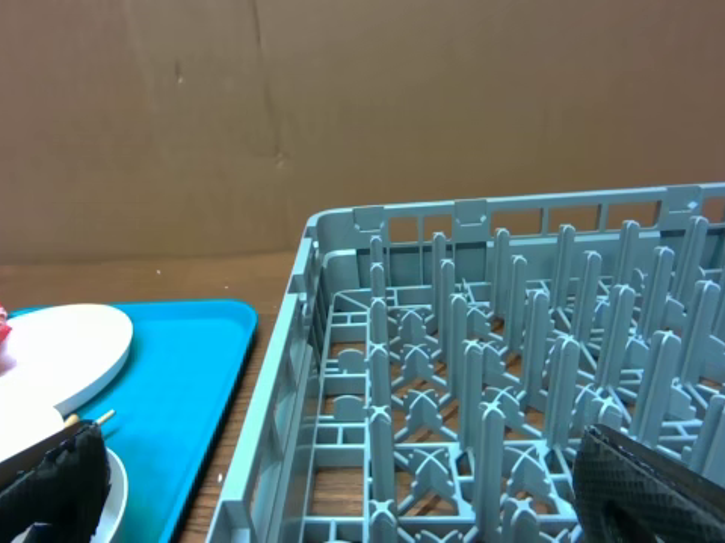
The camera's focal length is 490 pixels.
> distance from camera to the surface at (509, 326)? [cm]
The camera is 41.2 cm from the surface at (509, 326).
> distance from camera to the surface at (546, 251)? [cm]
I'd estimate 46.9 cm.
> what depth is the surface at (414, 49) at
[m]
Estimated at 0.528 m.
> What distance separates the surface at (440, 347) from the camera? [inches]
That's 16.0 in.
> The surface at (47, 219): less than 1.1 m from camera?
Yes
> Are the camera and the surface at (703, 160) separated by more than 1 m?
No
